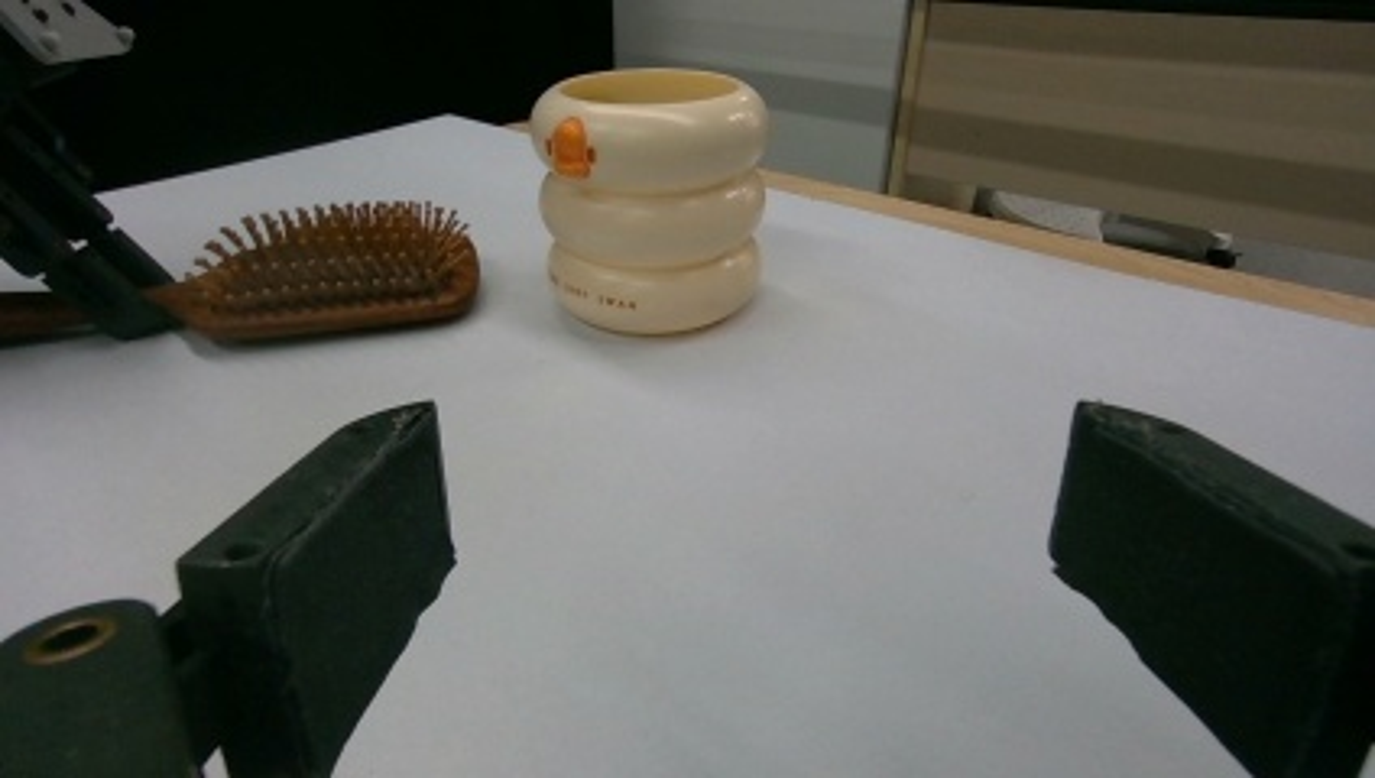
Q1. Teleop here, how wide is the cup seen at (x=650, y=199) so I can set the jaws?
A1. Something like 9.8 cm.

Q2. Compute the depth of the hairbrush seen at (x=332, y=270) in camera coordinates.
A2. 32.5 cm.

Q3. how far is it the hairbrush seen at (x=332, y=270) to the cup seen at (x=650, y=199)
A3. roughly 15.6 cm

